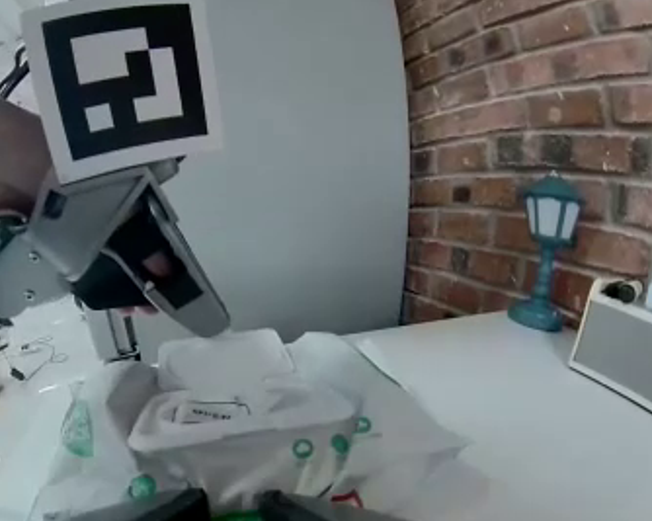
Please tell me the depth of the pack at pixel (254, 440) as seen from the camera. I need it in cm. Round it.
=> 10
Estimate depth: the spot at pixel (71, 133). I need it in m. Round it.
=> 0.08
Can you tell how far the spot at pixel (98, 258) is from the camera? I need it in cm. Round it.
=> 14
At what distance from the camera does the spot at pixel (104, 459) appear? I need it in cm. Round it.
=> 8
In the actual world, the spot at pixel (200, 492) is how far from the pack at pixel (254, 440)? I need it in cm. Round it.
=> 3
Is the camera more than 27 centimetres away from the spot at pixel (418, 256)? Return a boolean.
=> True
